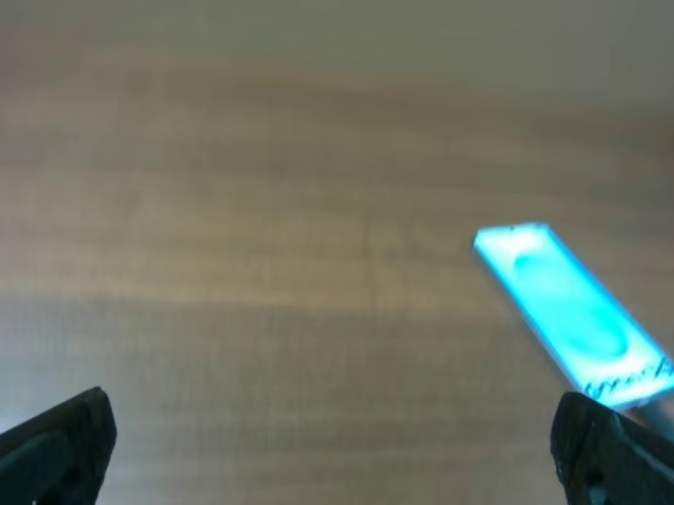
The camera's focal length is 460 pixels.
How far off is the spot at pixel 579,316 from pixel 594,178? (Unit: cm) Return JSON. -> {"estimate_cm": 22}
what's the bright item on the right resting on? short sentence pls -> It's resting on a brown wood-look surface.
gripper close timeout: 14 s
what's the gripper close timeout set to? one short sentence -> The gripper close timeout is 14 s.
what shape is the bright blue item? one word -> Rectangular
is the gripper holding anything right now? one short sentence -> No, nothing is held between the gripper's fingers.
